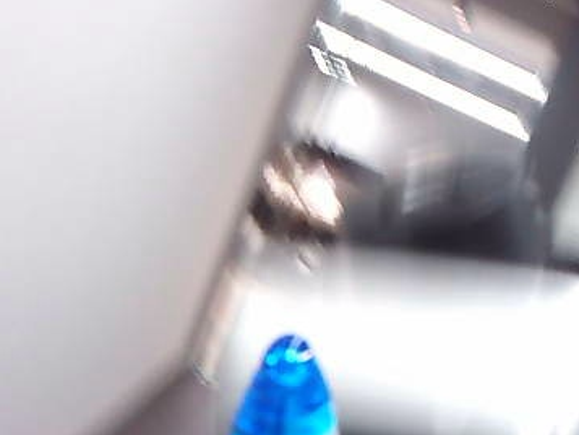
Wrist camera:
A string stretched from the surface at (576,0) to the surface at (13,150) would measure 7.3 ft.
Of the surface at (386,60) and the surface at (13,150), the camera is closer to the surface at (13,150).
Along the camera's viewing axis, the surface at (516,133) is 8.8 ft out.
